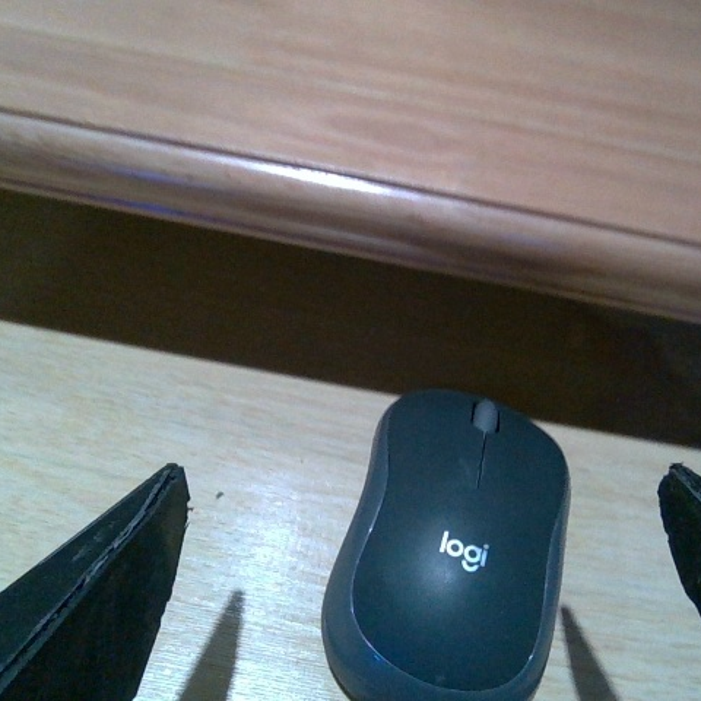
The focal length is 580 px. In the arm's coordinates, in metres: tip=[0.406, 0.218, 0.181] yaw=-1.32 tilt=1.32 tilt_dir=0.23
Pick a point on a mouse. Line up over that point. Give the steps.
Mouse: at (451, 561)
Where the gripper would land: (385, 593)
Offset right in the picture ≈ 0.015 m
Offset up in the picture ≈ 0.006 m
Picture right, in the arm's axes = (cos(yaw), sin(yaw)) = (cos(-1.32), sin(-1.32)) = (0.248, -0.969)
Picture up, in the arm's axes = (-sin(yaw), cos(yaw)) = (0.969, 0.248)
Move = offset right × picture right + offset up × picture up = 0.015 × (0.248, -0.969) + 0.006 × (0.969, 0.248) = (0.010, -0.013) m
Goal = tip + move = (0.406, 0.218) + (0.010, -0.013) = (0.416, 0.205) m
Distance to move = √(0.010² + (-0.013)²) = 0.016 m
Lined up to begin with (within 0.02 m)? 0.016 < 0.02, so yes
